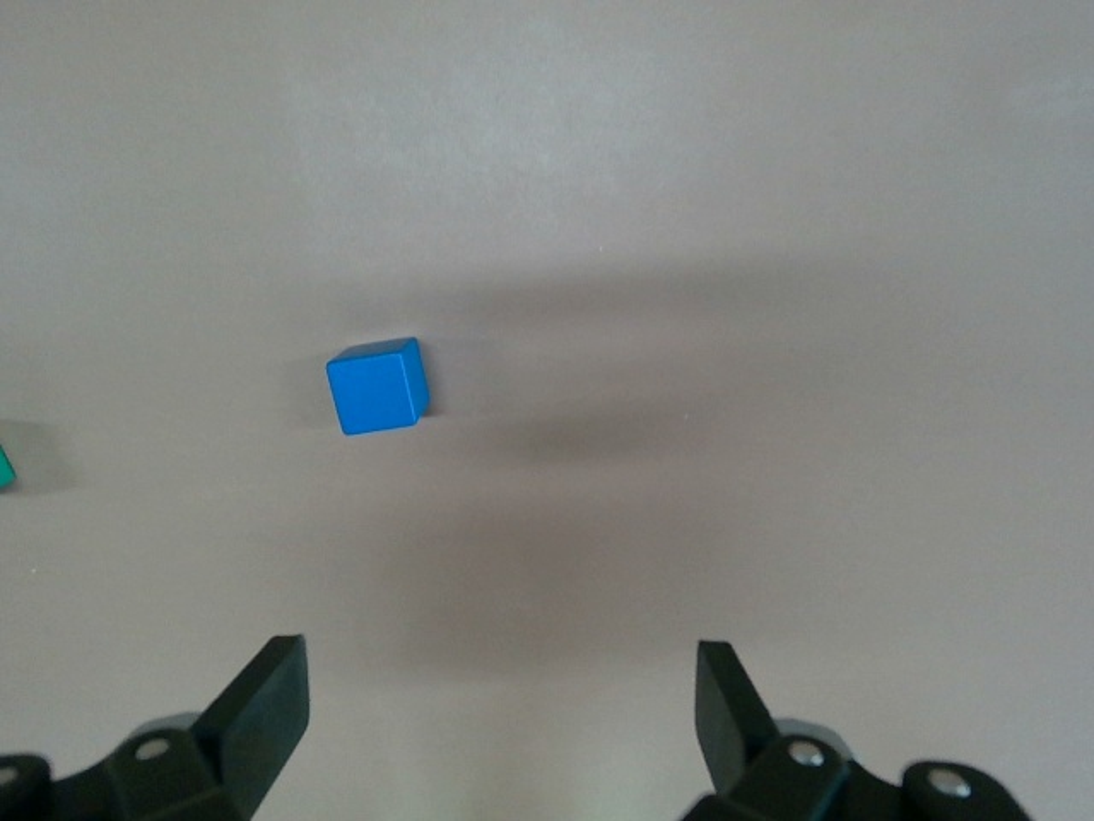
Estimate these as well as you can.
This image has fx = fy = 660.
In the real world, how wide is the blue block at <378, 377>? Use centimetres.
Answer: 6.0
